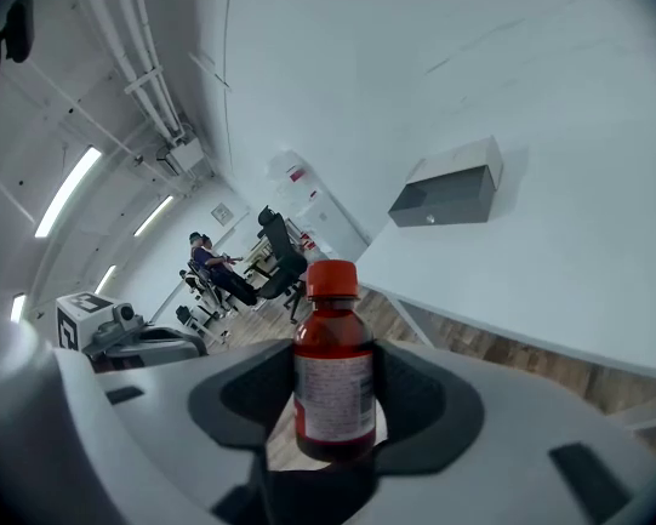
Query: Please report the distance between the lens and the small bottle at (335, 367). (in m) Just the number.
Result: 0.08
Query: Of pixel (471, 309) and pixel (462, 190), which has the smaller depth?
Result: pixel (471, 309)
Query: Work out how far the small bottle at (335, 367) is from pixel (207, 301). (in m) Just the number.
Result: 4.57
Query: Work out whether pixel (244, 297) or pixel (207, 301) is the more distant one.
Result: pixel (207, 301)
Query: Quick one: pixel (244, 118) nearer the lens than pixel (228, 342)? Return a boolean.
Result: true
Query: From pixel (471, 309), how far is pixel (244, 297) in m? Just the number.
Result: 2.84
